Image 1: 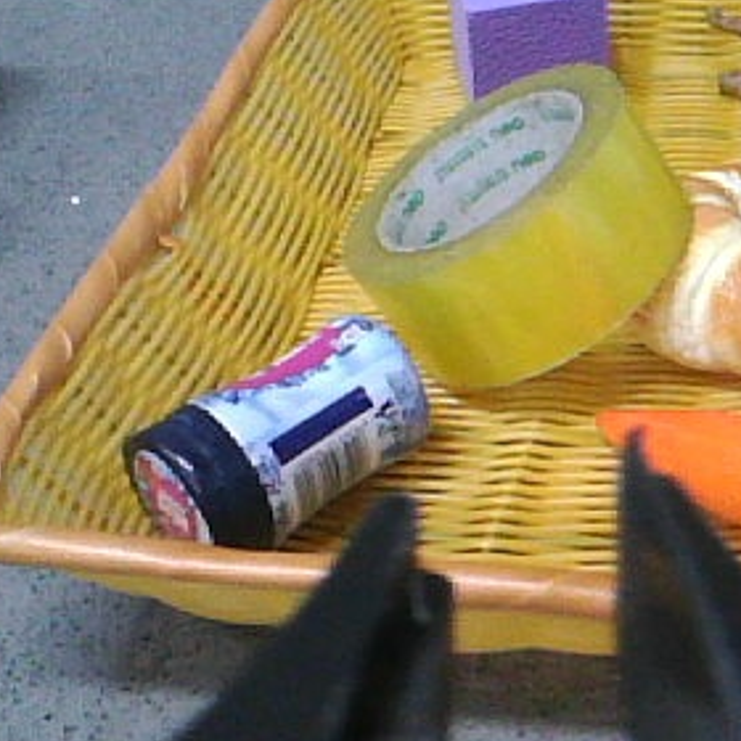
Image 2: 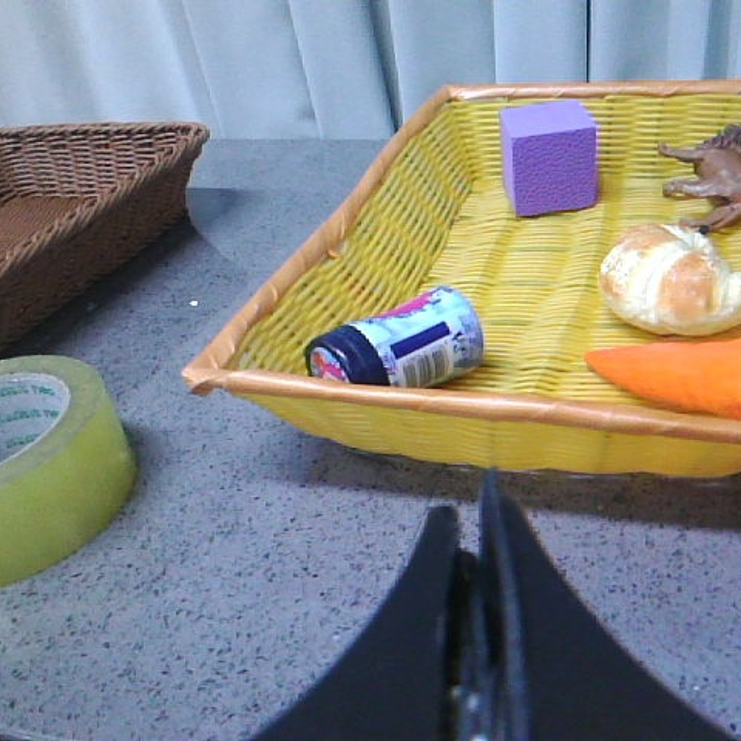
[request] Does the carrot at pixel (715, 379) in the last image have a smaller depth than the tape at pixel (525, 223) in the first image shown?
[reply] Yep.
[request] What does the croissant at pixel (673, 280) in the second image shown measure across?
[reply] About 76 mm.
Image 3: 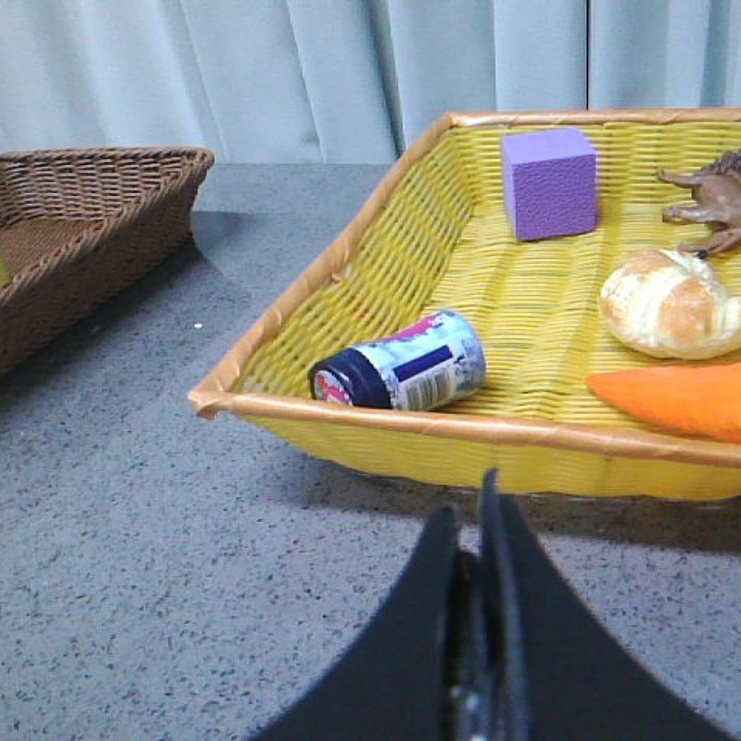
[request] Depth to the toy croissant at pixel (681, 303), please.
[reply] About 402 mm.
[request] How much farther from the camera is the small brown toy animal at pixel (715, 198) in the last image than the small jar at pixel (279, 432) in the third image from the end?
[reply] 159 mm.
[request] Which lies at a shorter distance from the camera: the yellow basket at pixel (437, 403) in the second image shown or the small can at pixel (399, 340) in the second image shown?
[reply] The yellow basket.
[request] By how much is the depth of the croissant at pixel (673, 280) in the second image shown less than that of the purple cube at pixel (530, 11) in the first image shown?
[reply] 137 mm.
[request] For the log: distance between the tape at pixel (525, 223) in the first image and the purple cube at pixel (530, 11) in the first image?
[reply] About 170 mm.
